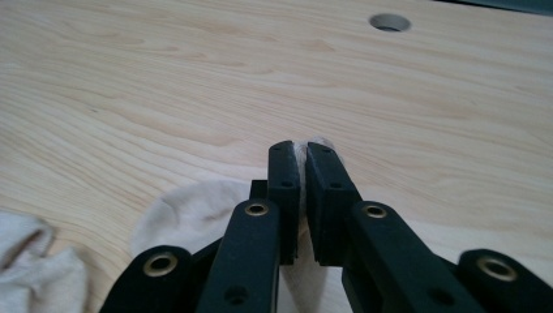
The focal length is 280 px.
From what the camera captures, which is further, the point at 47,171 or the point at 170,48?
the point at 170,48

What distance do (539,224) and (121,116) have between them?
1.033 feet

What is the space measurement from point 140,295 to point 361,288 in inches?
1.91

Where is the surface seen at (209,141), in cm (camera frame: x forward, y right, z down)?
(22.4, -5.3, -1.2)

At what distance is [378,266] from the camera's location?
5.7 cm

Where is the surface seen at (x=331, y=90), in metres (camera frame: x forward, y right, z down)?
(0.262, 0.052, -0.061)

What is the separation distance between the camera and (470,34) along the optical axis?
0.33 metres

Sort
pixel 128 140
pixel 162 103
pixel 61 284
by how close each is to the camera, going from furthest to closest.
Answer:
pixel 162 103 > pixel 128 140 > pixel 61 284

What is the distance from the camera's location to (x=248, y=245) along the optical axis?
0.200ft

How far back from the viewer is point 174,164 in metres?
0.21

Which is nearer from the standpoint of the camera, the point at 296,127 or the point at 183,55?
the point at 296,127

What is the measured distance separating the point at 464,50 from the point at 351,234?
32.5cm

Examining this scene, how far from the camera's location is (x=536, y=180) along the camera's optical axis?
19.4cm

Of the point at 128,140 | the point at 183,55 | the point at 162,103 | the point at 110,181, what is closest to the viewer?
the point at 110,181

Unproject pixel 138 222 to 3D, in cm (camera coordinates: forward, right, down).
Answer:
(17.3, -8.4, 4.1)

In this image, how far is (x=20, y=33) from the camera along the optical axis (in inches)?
14.02

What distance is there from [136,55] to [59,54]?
0.301ft

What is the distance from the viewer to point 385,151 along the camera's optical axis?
0.21 metres

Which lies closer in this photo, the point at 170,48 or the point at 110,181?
the point at 110,181

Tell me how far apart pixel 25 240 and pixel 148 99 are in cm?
14.3

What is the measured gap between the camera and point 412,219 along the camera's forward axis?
6.94 inches

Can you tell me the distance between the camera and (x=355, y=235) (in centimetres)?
6.9

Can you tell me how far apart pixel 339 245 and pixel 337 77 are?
224 mm
